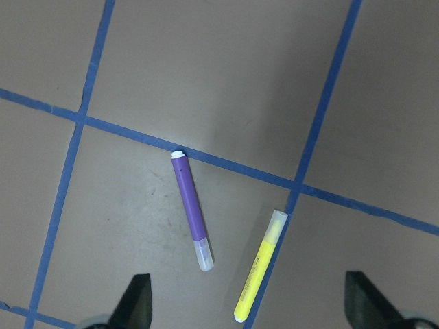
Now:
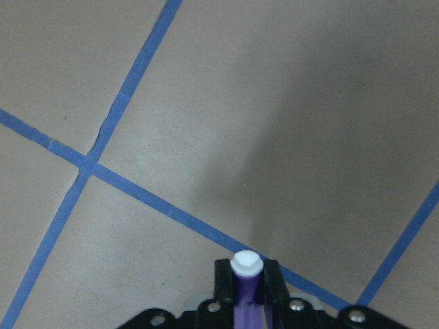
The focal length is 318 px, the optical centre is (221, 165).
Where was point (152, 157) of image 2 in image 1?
[123, 103]
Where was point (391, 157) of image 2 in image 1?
[291, 65]
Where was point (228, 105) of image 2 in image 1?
[167, 53]
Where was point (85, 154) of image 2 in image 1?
[77, 111]
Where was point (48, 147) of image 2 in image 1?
[50, 112]
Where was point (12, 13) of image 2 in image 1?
[6, 23]
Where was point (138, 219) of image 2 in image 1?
[124, 150]
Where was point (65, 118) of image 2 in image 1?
[57, 88]
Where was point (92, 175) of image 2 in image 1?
[85, 125]
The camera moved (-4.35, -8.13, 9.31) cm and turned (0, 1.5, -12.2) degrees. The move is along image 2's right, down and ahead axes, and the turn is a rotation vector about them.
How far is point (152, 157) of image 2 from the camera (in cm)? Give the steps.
In image 1: (123, 103)
Lens distortion: small
With the camera's turn undone = (123, 103) rotated by (0, -1.5, 12.2) degrees = (129, 82)
Shift in y = 82 - 157 = -75 px
Pixels from centre = 82 - 165 = -83 px
Depth = (focal length * move down - pixels from centre * move ahead) / shift = (318 * (-8.13) - (-83) * 9.31) / (-75) = (-2585.34 - (-772.73)) / (-75) = -1812.61 / (-75) = 24.2 cm
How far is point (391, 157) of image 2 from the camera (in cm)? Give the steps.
In image 1: (291, 65)
Lens distortion: small
With the camera's turn undone = (291, 65) rotated by (0, -1.5, 12.2) degrees = (302, 82)
Shift in x = 302 - 391 = -89 px
Pixels from centre = 302 - 221 = 81 px
Depth = (focal length * move right - pixels from centre * move ahead) / shift = (318 * (-4.35) - 81 * 9.31) / (-89) = (-1383.3 - 754.11) / (-89) = -2137.41 / (-89) = 24.0 cm
